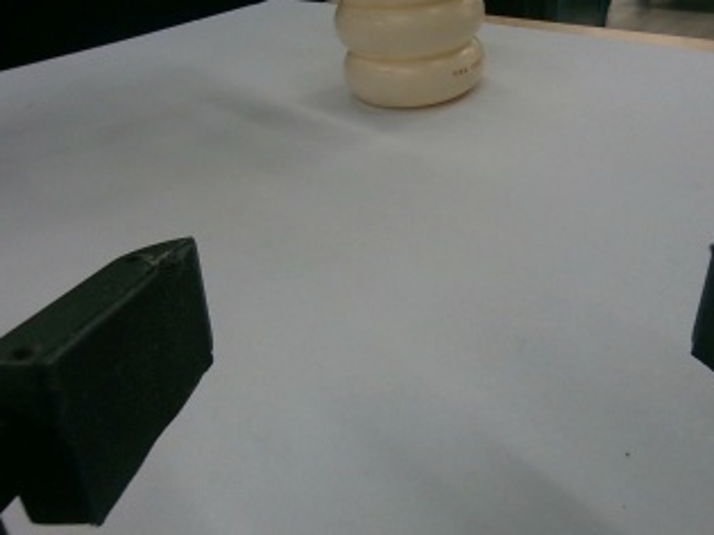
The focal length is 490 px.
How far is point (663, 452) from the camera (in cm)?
13.4
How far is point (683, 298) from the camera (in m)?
0.178
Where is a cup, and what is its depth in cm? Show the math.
Position in the image: (411, 48)
Endpoints: (345, 49), (481, 49)
Span in pixels = 481 - 345 = 136 px
Real span ~ 9.2 cm
Depth = focal length * real span / span in pixels = 490 * 9.2 / 136 = 33.1 cm
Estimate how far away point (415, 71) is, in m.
0.321
